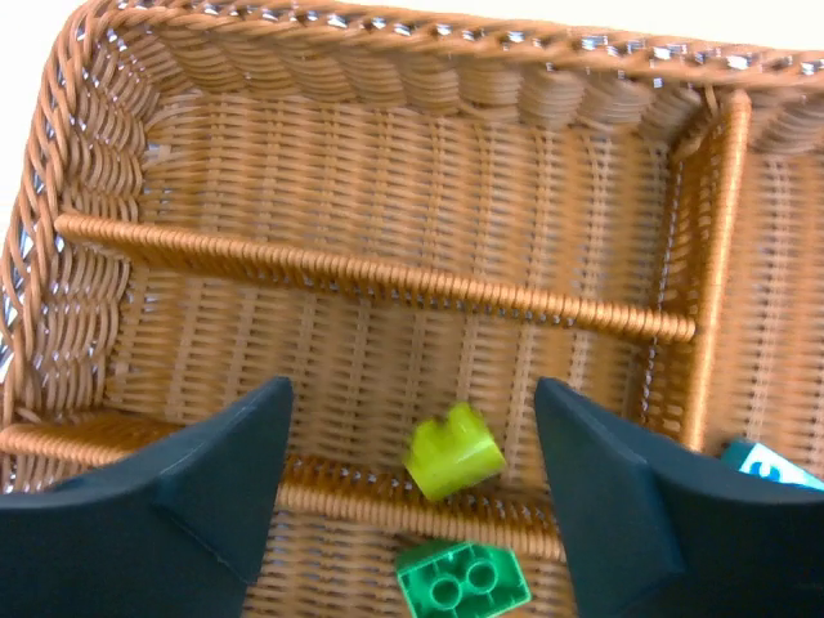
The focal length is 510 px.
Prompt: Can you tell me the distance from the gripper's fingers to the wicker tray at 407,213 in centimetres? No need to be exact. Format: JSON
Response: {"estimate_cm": 12}

